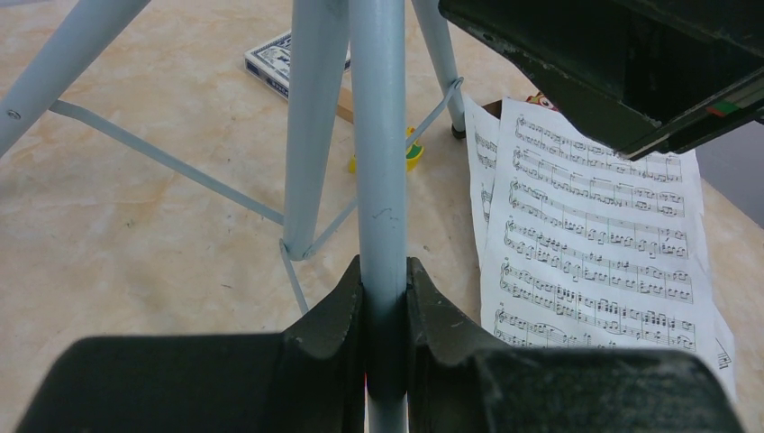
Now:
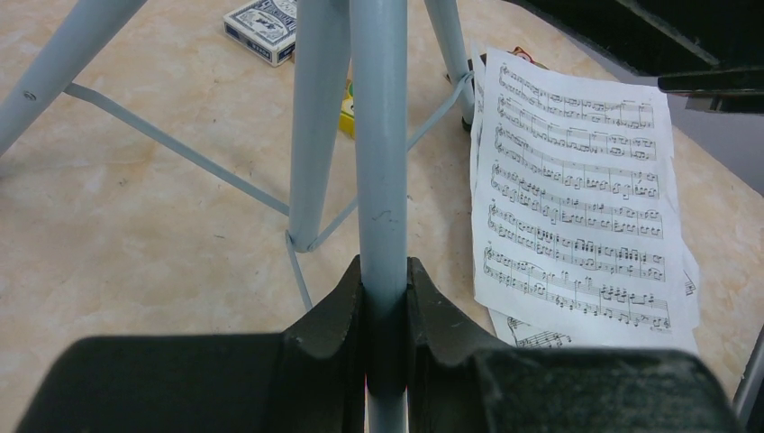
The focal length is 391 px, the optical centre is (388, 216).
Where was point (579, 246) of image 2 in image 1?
[603, 307]
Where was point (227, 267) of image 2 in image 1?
[232, 320]
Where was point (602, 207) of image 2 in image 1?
[627, 264]
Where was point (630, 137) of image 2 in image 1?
[656, 191]
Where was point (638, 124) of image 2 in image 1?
[665, 178]
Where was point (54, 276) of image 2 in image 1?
[50, 325]
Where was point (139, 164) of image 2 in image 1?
[148, 204]
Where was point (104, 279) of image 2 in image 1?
[103, 329]
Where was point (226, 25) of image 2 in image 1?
[247, 62]
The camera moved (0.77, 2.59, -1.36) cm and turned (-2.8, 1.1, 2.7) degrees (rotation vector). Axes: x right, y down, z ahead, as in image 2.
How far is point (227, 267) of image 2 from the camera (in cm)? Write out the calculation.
In image 1: (232, 320)
Lens distortion: small
Without the rotation = (232, 320) rotated by (2.8, -1.1, -2.7) degrees = (230, 308)
Parallax in y = 308 - 267 = 41 px
Pixels from centre = 308 - 216 = 92 px
Depth = (focal length × move down - pixels from centre × move ahead) / parallax = (391 × 2.59 - 92 × (-1.36)) / 41 = (1012.69 - (-125.12)) / 41 = 1137.81 / 41 = 27.8 cm
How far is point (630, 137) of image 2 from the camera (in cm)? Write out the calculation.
In image 1: (656, 191)
Lens distortion: small
Without the rotation = (656, 191) rotated by (2.8, -1.1, -2.7) degrees = (645, 160)
Parallax in y = 160 - 137 = 23 px
Pixels from centre = 160 - 216 = -56 px
Depth = (focal length × move down - pixels from centre × move ahead) / parallax = (391 × 2.59 - (-56) × (-1.36)) / 23 = (1012.69 - 76.16) / 23 = 936.53 / 23 = 40.7 cm
